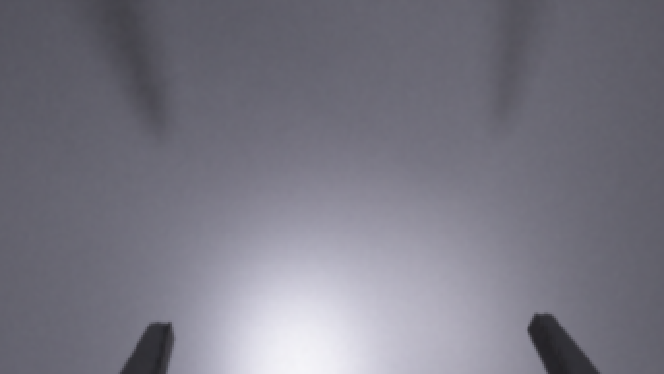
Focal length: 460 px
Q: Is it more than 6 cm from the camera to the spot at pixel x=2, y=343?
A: yes
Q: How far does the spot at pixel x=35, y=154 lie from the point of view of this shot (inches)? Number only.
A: 4.7
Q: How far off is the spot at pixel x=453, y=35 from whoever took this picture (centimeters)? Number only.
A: 12.4
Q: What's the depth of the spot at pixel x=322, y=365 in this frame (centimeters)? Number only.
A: 16.0
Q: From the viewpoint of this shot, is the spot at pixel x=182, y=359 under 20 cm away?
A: yes
